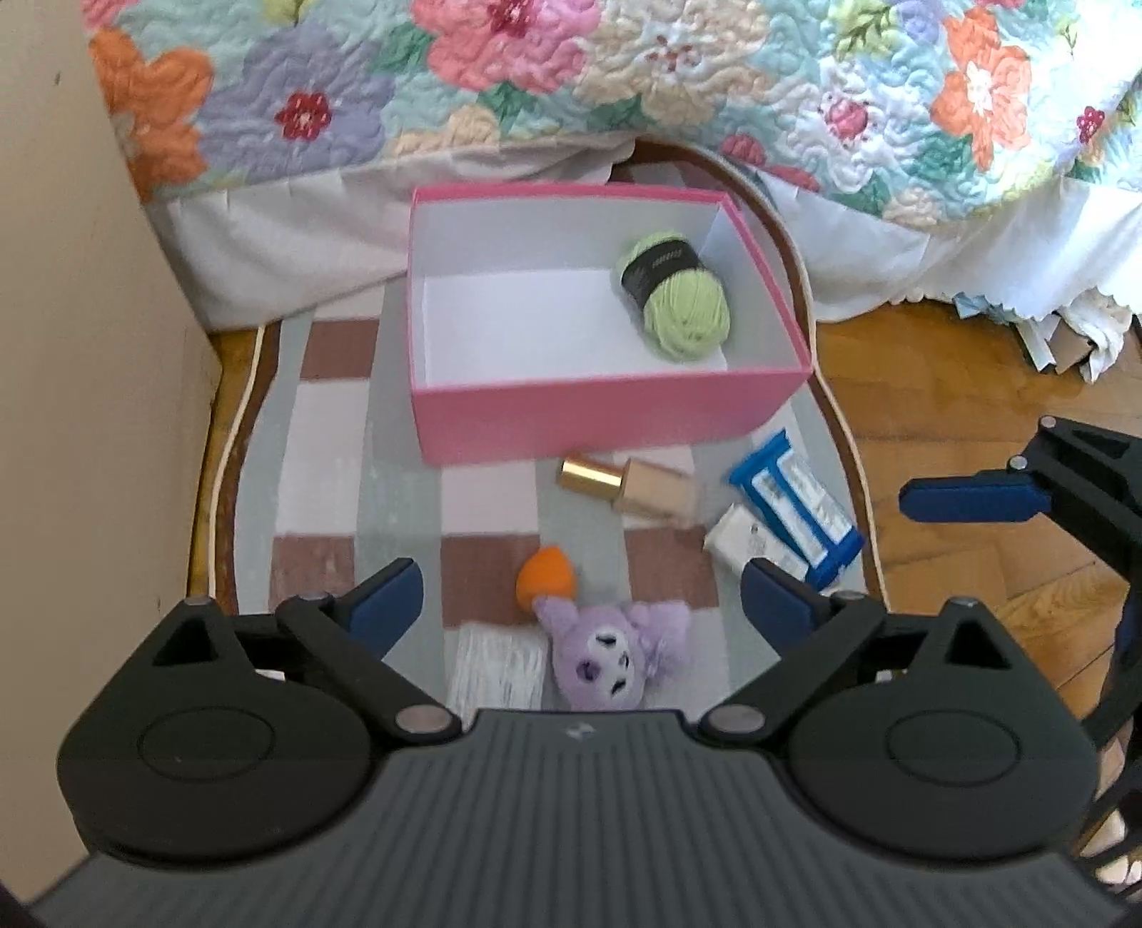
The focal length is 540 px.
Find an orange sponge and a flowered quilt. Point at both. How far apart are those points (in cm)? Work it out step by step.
Orange sponge: at (544, 575), depth ≈ 33.4 cm
Flowered quilt: at (910, 111), depth ≈ 30.9 cm
Difference in the image plane ≈ 46.0 cm
Depth difference = 33.4 - 30.9 = 2.5 cm
Distance = √(difference in the image plane² + depth difference²) = √(46.0² + 2.5²) = 46.1 cm
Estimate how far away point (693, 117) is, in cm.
38.9
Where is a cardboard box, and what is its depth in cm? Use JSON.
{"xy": [529, 352], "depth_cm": 44.9}
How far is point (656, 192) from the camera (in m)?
0.425
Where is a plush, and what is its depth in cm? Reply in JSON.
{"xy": [604, 649], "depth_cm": 31.0}
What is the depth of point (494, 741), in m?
0.057
